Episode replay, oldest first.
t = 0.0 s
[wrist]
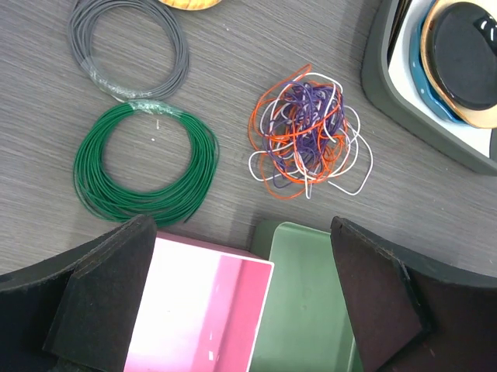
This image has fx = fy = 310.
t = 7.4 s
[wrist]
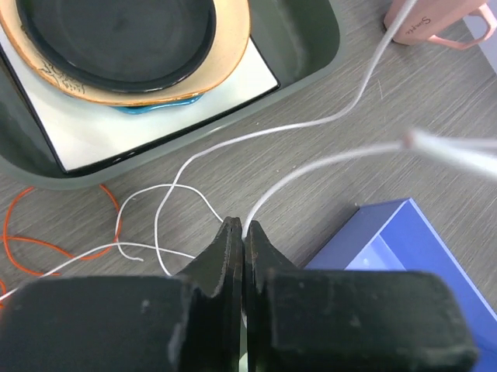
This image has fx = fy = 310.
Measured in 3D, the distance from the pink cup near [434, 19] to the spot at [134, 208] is 41.2 cm.
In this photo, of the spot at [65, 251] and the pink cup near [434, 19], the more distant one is the pink cup near [434, 19].
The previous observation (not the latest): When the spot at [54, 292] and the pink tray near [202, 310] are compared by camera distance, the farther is the pink tray near [202, 310].
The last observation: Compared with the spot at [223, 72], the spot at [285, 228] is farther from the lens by 7.0 cm.
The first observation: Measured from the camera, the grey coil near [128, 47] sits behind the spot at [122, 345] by 20.9 cm.
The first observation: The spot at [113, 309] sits 10.4 cm from the camera.
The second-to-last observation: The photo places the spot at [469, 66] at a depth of 42.4 cm.
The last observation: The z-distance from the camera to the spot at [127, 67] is 24.8 cm.
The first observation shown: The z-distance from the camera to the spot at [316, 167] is 39.2 cm.
